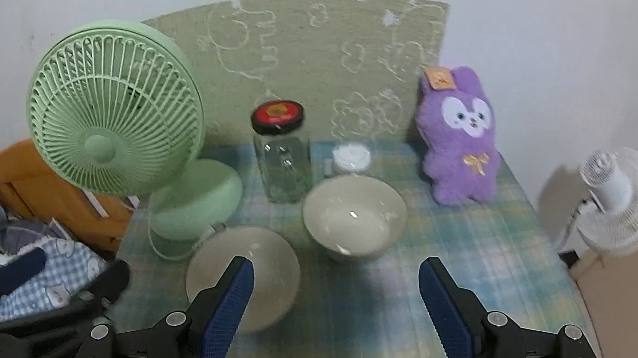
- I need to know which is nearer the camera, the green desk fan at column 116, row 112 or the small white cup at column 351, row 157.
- the green desk fan
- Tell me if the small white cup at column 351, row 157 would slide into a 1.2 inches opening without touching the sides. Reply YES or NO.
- NO
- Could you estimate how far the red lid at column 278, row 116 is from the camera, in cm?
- 34 centimetres
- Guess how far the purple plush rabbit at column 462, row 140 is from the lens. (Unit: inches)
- 15 inches
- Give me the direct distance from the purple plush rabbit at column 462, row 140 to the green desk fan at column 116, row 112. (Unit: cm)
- 42 centimetres
